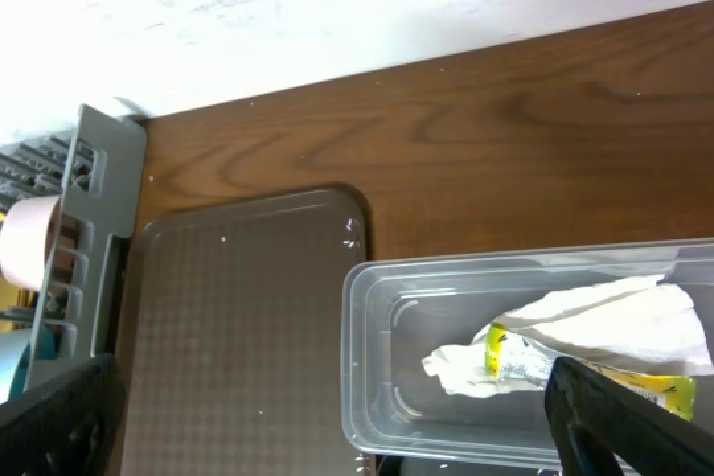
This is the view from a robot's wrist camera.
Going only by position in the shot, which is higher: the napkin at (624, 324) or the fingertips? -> In the shot, the napkin at (624, 324) appears higher than the fingertips.
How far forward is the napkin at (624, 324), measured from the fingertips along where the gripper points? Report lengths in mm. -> 192 millimetres along the approach axis.
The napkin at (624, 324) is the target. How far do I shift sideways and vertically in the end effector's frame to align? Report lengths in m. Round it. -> Move the gripper 0.22 metres to the right and 0.12 metres down.
